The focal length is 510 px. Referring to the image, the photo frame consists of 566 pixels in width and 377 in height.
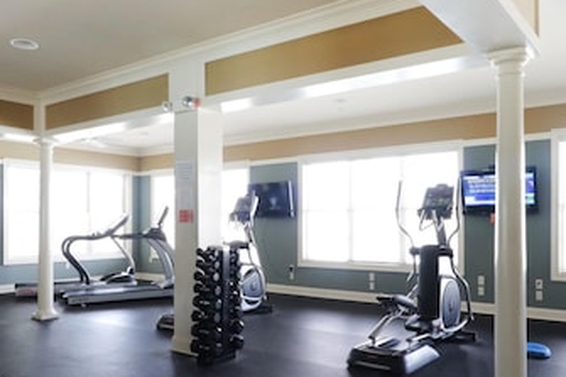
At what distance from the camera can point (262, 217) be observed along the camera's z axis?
862 centimetres

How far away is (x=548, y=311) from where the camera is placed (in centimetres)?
633

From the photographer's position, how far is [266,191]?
8.50 metres

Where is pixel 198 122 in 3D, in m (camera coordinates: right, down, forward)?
(-0.79, -0.61, 4.66)

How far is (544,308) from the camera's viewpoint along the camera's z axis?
6360 millimetres

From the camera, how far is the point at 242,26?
13.7 ft

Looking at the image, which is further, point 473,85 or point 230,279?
point 473,85

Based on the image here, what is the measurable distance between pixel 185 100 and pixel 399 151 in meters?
3.81

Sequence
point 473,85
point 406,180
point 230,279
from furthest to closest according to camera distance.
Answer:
1. point 406,180
2. point 473,85
3. point 230,279

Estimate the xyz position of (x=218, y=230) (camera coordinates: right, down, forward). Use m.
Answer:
(-0.62, 0.40, 4.81)

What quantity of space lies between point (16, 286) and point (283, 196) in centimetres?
455

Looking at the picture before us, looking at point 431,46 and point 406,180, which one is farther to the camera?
point 406,180

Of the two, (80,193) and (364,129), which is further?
(80,193)

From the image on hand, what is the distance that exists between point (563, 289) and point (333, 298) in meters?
3.07

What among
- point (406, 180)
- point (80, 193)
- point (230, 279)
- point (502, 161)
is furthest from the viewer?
point (80, 193)

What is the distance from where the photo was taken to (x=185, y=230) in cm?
467

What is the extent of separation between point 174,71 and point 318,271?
4.34m

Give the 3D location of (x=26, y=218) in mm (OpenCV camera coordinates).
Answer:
(-4406, 519, 8499)

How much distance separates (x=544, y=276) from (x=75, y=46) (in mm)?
5892

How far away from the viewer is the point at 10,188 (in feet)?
27.2

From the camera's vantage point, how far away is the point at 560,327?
598 centimetres

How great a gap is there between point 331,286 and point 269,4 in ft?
17.0

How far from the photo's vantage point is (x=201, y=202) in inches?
183
